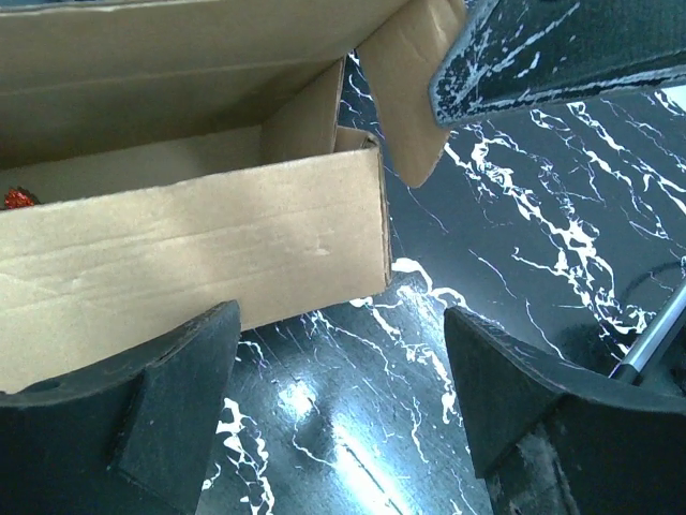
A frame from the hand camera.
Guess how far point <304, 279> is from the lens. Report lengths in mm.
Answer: Close to 151 millimeters.
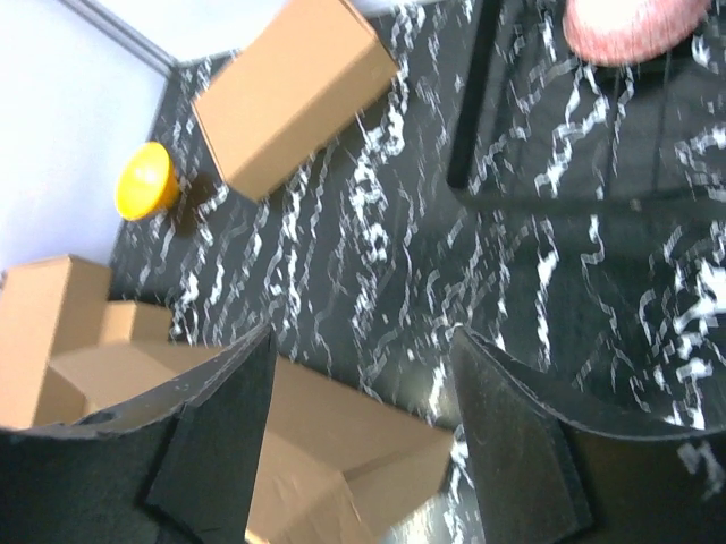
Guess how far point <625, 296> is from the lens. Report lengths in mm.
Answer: Close to 369 millimeters.
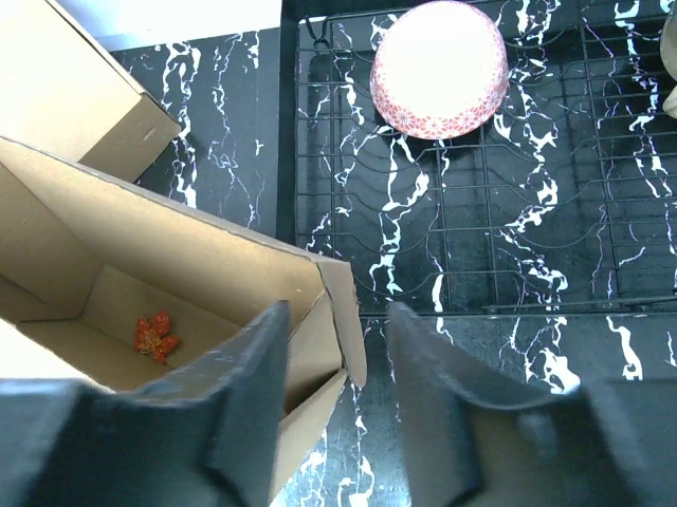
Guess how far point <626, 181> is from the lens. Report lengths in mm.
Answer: Close to 343 millimeters.
